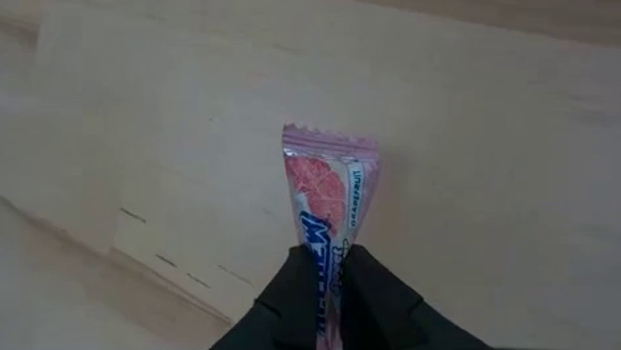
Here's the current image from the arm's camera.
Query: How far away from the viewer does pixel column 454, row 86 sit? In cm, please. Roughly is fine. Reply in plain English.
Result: The distance from the camera to pixel column 454, row 86 comes out to 12 centimeters.
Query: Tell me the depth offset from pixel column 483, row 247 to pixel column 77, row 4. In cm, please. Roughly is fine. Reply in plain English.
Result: The front-to-back separation from pixel column 483, row 247 back to pixel column 77, row 4 is 5 centimeters.
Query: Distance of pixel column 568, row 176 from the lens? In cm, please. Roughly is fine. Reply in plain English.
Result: Pixel column 568, row 176 lies at roughly 11 centimeters from the camera.
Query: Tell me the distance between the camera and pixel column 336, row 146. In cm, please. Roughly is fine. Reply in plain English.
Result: The range from the camera to pixel column 336, row 146 is 11 centimeters.
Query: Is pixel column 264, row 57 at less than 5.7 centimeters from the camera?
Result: No
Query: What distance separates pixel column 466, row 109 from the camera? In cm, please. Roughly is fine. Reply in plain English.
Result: Pixel column 466, row 109 is at a depth of 12 centimeters.
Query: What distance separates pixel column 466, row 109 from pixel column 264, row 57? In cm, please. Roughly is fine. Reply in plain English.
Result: From pixel column 466, row 109 to pixel column 264, row 57 it is 6 centimeters.
